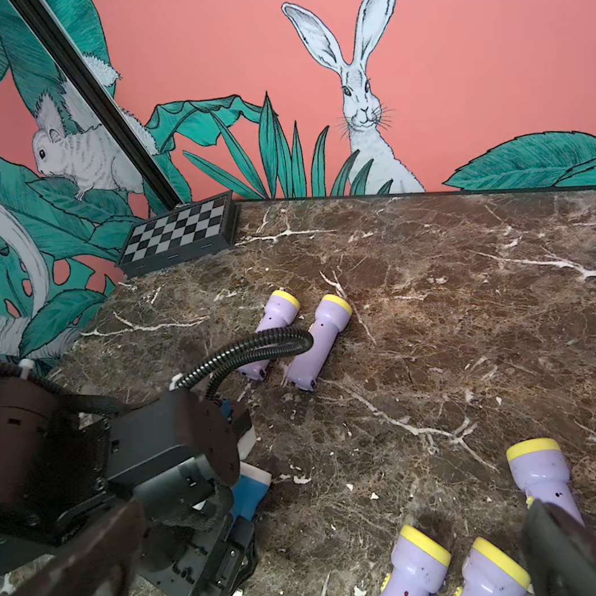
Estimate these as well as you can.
Which direction, right or left, in the image should the lilac flashlight at pixel (334, 309) be carried to place it onto the purple flashlight at pixel (537, 461)?
right
From the camera's view, to catch the purple flashlight at pixel (537, 461) before it topples sideways into the lilac flashlight at pixel (334, 309), put the support on its right or left side?
left
With equal real widths, which would appear wider in the image: the purple flashlight at pixel (537, 461) or the lilac flashlight at pixel (334, 309)?
the purple flashlight
If a torch held at the camera lights two identical objects, which ends up lit more weakly, the purple flashlight at pixel (537, 461) or the lilac flashlight at pixel (334, 309)?
the lilac flashlight
A caption banner slides in from one edge of the photo. From which edge, bottom or top, must it come to cover the lilac flashlight at pixel (334, 309) before the purple flashlight at pixel (537, 461)?
top
If rows were numbered upward starting from the bottom edge, which of the lilac flashlight at pixel (334, 309) or the purple flashlight at pixel (537, 461) would be in a lower-numbered row?
the purple flashlight
